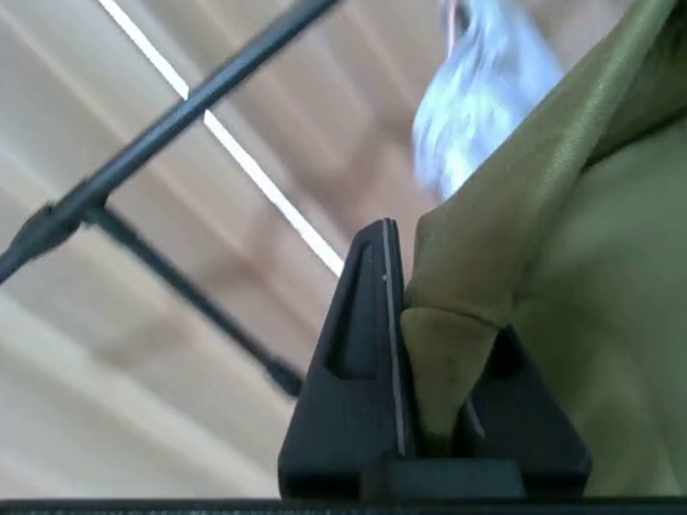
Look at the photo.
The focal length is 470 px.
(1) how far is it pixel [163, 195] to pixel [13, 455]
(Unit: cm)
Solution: Taking depth into account, pixel [163, 195] and pixel [13, 455] are 57.8 centimetres apart.
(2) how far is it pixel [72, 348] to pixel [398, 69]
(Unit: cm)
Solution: Taking depth into account, pixel [72, 348] and pixel [398, 69] are 69.0 centimetres apart.
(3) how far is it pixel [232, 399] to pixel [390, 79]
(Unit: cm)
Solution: Taking depth into account, pixel [232, 399] and pixel [390, 79] are 65.8 centimetres apart.
